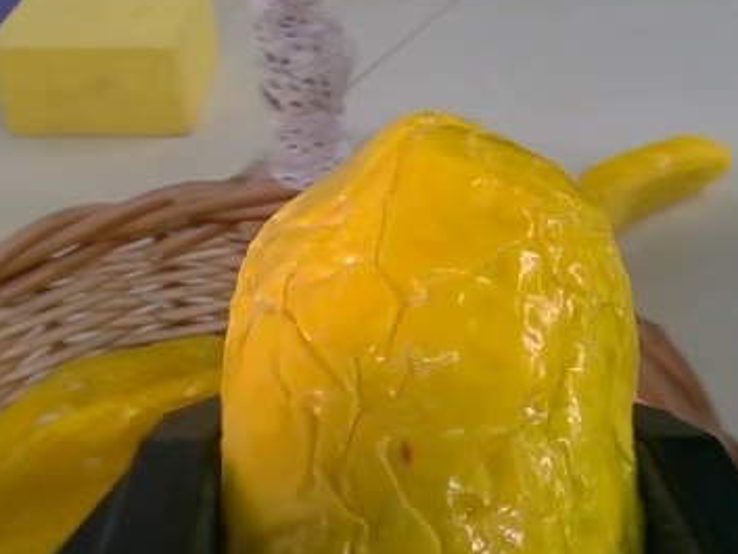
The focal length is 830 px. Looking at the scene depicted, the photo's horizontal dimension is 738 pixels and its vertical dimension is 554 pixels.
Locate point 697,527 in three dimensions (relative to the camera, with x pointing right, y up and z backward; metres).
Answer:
(0.027, -0.020, -0.066)

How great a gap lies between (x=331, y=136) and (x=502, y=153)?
129 millimetres

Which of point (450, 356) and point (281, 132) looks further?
point (281, 132)

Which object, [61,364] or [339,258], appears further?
[61,364]

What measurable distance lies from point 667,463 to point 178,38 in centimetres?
40.6

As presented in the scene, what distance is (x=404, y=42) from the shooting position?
1.781ft

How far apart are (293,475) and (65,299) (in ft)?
0.595

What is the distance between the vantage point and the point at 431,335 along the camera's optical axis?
0.072 metres

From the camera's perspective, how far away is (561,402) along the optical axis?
0.237 ft

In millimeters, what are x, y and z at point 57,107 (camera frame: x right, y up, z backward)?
(-165, 89, -441)

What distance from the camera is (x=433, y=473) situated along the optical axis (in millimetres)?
66

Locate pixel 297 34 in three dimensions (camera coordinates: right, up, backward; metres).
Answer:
(-0.017, 0.056, -0.197)

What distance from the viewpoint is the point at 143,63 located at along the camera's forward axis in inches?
16.89

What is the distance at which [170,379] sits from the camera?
21.9 centimetres

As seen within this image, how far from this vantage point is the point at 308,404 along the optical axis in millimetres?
71

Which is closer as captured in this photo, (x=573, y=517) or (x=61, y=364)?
(x=573, y=517)

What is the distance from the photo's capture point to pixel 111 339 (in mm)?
242

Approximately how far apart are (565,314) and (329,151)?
14.5 centimetres

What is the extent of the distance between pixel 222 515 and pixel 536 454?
0.096ft

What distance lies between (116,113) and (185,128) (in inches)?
1.45

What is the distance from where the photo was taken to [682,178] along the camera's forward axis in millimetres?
392
